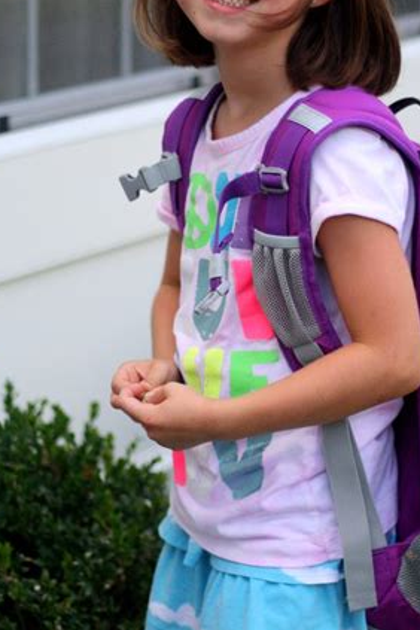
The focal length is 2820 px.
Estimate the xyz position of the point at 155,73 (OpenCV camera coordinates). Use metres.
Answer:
(-0.14, -0.63, 7.39)

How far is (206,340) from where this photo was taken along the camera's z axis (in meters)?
3.97

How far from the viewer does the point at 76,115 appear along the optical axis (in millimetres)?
6919

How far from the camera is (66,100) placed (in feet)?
22.6

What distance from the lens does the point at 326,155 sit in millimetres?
3694

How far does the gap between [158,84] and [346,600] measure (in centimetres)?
354

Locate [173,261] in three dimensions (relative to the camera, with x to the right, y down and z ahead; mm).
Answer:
(-58, -85, 4461)

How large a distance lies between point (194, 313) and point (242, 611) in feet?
1.41

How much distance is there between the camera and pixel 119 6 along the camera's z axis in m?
7.17

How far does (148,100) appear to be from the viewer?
7.28 m

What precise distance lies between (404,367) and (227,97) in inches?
23.4

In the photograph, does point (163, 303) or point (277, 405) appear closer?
point (277, 405)

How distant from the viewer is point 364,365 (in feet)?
12.0

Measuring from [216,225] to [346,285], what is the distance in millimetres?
340

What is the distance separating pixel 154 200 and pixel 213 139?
302 cm

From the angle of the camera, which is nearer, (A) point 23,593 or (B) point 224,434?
(B) point 224,434

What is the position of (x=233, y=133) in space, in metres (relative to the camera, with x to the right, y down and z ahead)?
(0.03, -0.26, 4.00)

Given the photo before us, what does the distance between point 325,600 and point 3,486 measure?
1.28m

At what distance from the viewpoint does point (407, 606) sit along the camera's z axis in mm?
3987

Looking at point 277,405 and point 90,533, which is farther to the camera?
point 90,533

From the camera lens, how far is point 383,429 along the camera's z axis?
13.1 feet
